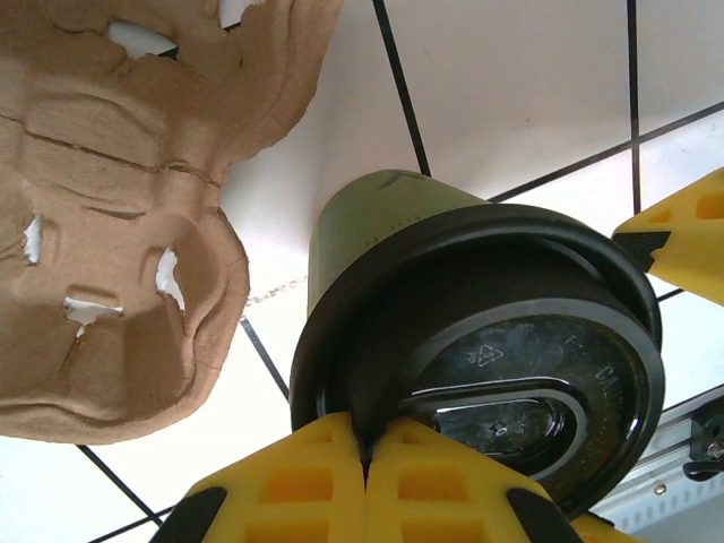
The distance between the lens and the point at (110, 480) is 23 cm.
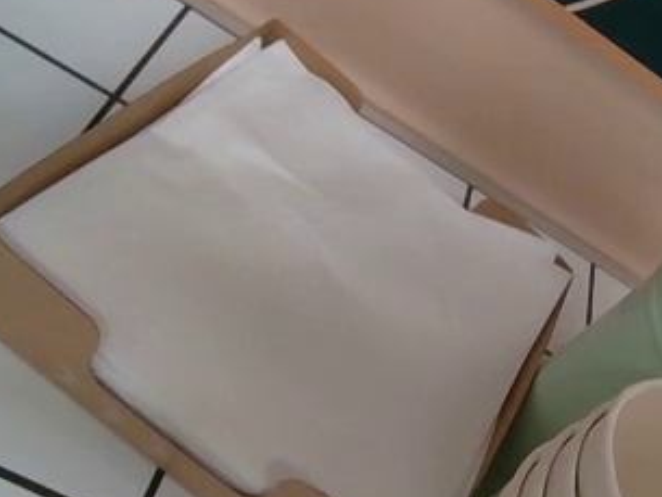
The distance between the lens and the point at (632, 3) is 48 cm.
